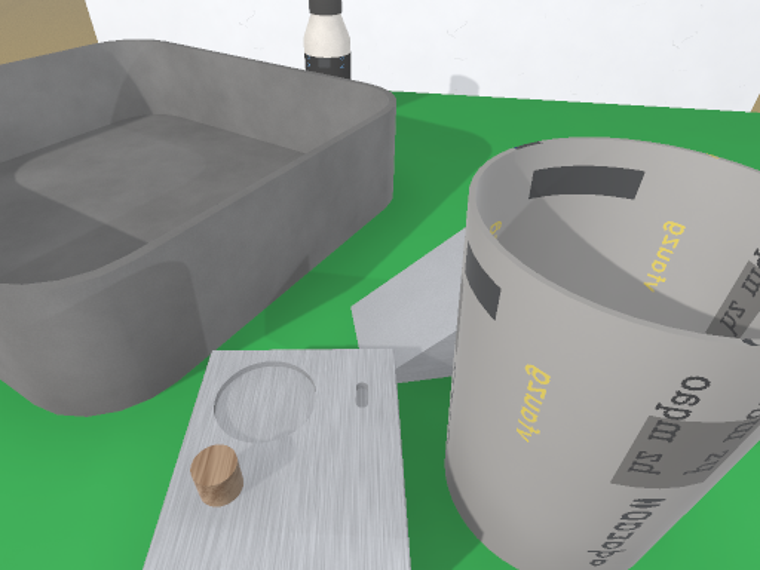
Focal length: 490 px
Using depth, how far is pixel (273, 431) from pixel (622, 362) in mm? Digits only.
133
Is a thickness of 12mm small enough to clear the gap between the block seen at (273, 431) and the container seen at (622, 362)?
Yes.
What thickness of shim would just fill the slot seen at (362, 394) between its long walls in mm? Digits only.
5
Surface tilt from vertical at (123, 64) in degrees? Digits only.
0
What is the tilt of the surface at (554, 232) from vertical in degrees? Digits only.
3
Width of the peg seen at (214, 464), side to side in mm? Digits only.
15
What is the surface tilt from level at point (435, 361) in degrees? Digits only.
90
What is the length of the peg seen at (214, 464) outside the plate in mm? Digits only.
13
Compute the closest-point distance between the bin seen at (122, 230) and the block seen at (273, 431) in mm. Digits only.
26
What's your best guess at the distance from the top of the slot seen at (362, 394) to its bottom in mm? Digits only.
4
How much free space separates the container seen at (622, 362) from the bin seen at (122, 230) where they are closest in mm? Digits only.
124
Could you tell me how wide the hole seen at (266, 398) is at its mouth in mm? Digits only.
40
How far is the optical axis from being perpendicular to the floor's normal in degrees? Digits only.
39
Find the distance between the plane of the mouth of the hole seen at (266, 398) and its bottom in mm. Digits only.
3
